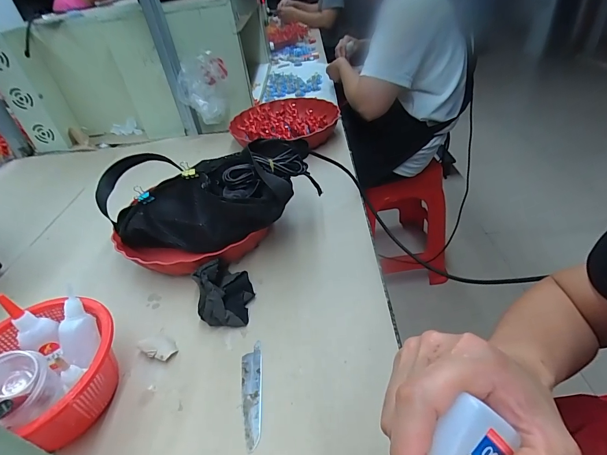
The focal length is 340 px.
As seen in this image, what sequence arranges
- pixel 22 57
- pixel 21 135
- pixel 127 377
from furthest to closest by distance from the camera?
pixel 21 135 → pixel 22 57 → pixel 127 377

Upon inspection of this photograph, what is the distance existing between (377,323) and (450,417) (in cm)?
23.9

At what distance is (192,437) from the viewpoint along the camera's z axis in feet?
1.015

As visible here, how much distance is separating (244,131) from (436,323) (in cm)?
99.3

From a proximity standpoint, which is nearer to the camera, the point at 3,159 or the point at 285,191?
the point at 285,191

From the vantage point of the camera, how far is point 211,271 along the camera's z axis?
40.8 centimetres

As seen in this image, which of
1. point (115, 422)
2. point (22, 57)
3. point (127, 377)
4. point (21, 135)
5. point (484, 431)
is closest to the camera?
point (484, 431)

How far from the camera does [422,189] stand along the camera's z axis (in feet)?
3.555

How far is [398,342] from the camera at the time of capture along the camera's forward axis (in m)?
0.361

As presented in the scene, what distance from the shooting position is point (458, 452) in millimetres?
141

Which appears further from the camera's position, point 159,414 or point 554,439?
point 159,414

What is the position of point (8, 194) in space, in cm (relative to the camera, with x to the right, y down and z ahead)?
(-59.7, -6.6, 68.8)

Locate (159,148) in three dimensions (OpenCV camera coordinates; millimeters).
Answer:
(-351, -194, 831)

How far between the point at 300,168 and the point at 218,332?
0.231 metres

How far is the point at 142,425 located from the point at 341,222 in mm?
358

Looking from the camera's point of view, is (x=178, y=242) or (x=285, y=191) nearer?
(x=285, y=191)

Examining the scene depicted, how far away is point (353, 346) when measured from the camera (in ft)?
1.188

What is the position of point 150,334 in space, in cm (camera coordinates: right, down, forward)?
(-17.9, 12.5, 39.8)

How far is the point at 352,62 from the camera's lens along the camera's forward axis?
40.14 inches

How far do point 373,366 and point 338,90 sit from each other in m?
0.852

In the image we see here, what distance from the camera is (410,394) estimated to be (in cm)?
15.0

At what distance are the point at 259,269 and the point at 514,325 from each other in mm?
297

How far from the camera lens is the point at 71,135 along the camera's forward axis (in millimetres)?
881
